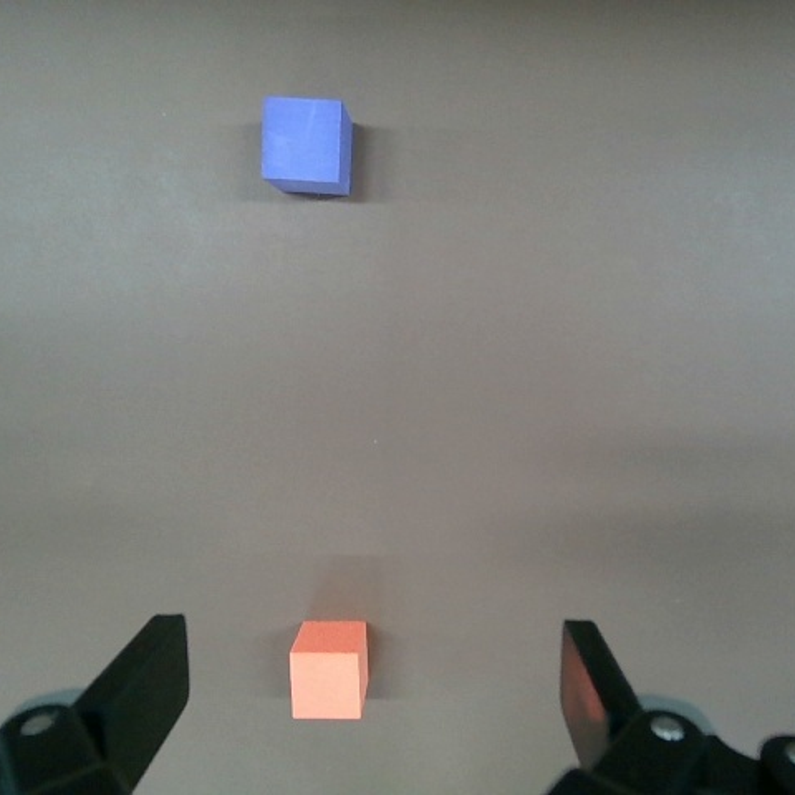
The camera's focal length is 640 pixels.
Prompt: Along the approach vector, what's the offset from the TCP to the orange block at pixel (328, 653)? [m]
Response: 0.372 m

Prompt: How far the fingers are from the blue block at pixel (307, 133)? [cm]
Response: 41.9 cm

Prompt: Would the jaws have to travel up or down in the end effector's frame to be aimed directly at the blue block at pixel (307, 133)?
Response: up

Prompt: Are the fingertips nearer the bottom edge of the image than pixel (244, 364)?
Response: yes

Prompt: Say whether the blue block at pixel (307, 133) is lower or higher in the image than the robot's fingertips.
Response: higher

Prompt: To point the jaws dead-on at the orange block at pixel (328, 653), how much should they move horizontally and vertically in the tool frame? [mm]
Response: 68 mm to the left; 205 mm down

